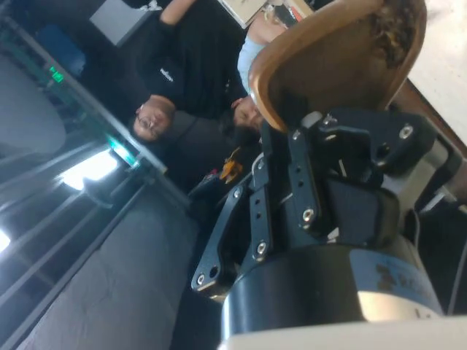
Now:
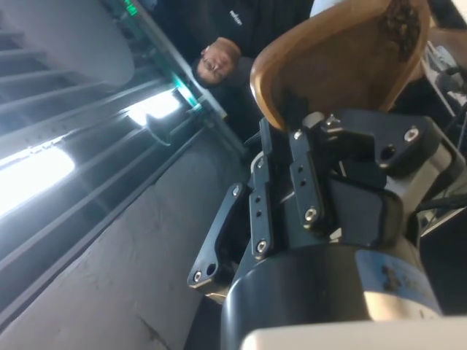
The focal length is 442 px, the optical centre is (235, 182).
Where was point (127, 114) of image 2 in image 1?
[62, 181]
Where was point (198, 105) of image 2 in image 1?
[137, 163]
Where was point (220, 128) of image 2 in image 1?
[162, 183]
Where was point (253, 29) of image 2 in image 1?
[184, 84]
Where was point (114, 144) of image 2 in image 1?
[52, 213]
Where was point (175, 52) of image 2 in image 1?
[107, 113]
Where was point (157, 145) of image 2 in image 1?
[98, 208]
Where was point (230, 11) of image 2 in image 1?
[161, 69]
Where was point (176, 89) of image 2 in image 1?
[111, 149]
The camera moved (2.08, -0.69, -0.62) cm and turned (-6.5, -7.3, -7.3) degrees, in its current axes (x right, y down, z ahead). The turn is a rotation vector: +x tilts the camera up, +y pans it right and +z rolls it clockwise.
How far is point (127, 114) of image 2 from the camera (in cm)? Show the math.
In image 1: (62, 181)
Lens distortion: small
Corrected for the turn = (62, 181) rotated by (6.5, 7.3, 7.3) degrees = (127, 114)
Disparity in x = 127 - 127 = 0 px, too small to triangulate
Estimated depth ≈ 335.6 cm
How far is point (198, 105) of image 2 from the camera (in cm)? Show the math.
In image 1: (137, 163)
Lens distortion: small
Corrected for the turn = (137, 163) rotated by (6.5, 7.3, 7.3) degrees = (200, 105)
Disparity in x = 200 - 198 = 2 px, too small to triangulate
Estimated depth ≈ 448.6 cm
